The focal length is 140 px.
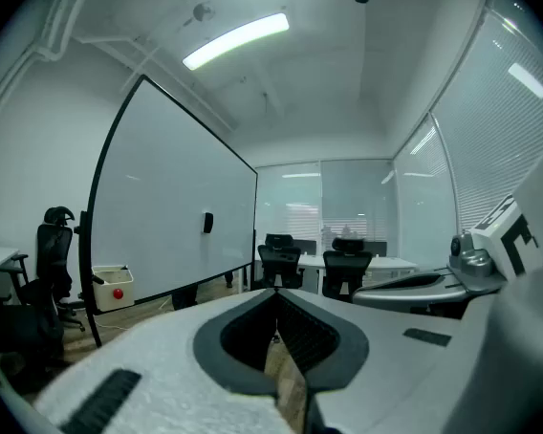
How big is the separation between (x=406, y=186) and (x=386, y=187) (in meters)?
0.321

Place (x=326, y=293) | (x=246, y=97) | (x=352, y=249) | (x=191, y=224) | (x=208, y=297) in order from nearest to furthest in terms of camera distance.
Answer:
1. (x=191, y=224)
2. (x=352, y=249)
3. (x=326, y=293)
4. (x=208, y=297)
5. (x=246, y=97)

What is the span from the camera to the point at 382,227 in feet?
5.933

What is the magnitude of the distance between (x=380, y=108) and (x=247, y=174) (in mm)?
2862

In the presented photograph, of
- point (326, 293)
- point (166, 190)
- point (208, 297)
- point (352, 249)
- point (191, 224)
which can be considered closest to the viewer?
point (166, 190)

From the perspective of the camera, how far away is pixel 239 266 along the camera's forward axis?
1.091m

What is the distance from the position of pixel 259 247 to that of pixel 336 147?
2058 mm

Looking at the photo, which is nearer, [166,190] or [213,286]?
[166,190]

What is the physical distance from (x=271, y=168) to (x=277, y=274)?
6.003 feet

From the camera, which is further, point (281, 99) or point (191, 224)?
point (281, 99)

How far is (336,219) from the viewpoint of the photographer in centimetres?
206.8

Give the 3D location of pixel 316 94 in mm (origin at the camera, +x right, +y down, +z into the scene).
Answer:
(839, -2317, 2164)

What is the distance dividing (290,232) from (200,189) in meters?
1.794

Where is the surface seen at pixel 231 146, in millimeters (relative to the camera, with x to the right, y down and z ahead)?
(-907, -1606, 3056)

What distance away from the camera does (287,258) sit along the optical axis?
1.595 metres

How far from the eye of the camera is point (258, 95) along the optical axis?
2.268 m

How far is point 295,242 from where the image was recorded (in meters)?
2.199

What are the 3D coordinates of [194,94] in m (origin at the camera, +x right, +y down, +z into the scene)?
(-1.367, -2.176, 1.928)

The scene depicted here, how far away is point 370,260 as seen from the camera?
1.232 meters

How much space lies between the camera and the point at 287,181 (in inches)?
96.02

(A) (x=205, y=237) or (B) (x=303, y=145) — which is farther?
(B) (x=303, y=145)

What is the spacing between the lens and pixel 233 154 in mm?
999

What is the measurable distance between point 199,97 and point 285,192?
92.93 inches
